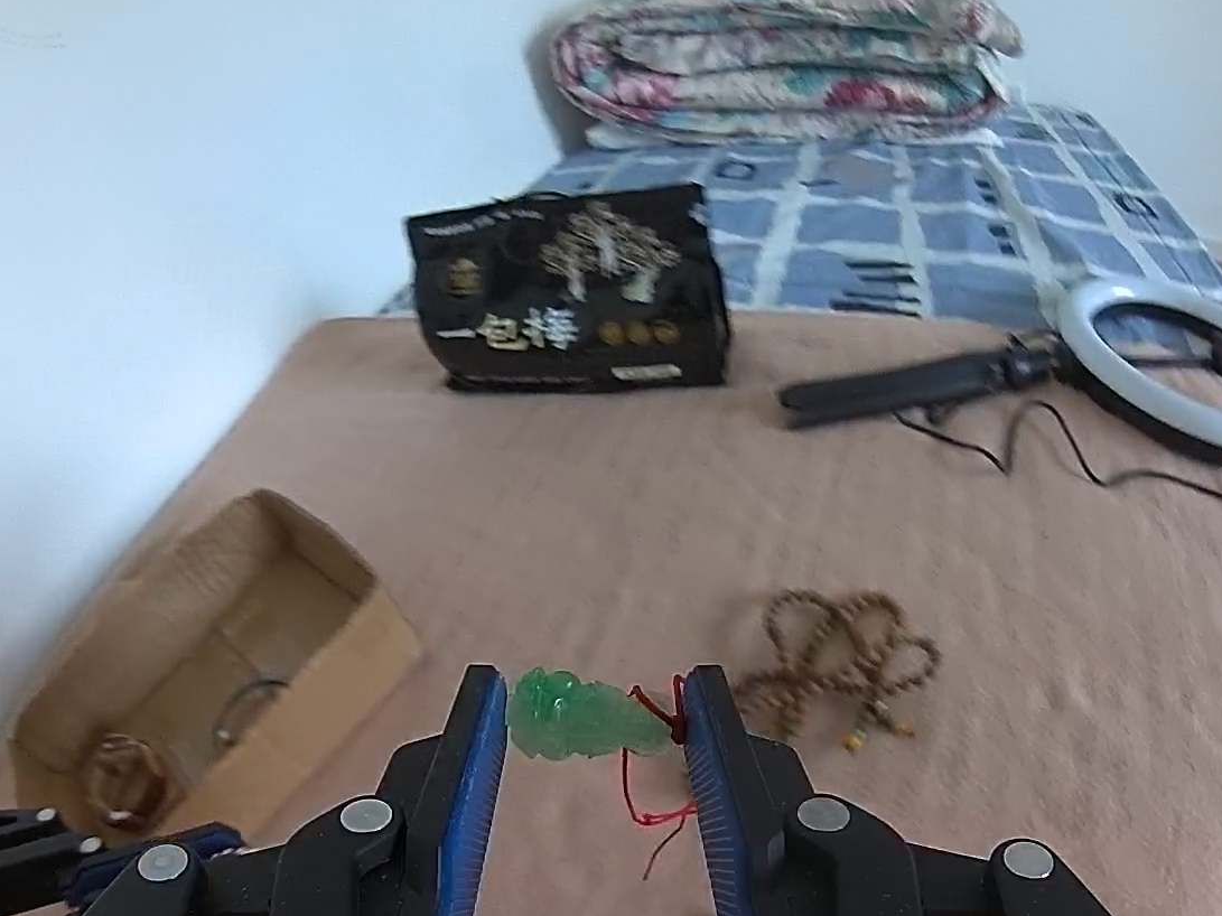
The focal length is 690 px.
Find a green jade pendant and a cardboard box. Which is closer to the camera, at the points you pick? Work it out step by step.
Green jade pendant: at (561, 714), depth ≈ 12.0 cm
Cardboard box: at (257, 599), depth ≈ 42.8 cm
Comparison: 12.0 < 42.8
Answer: green jade pendant
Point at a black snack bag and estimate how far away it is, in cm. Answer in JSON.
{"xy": [549, 290], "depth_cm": 48.9}
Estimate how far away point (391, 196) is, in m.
0.781
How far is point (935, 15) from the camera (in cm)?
69.5
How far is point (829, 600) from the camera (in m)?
0.336
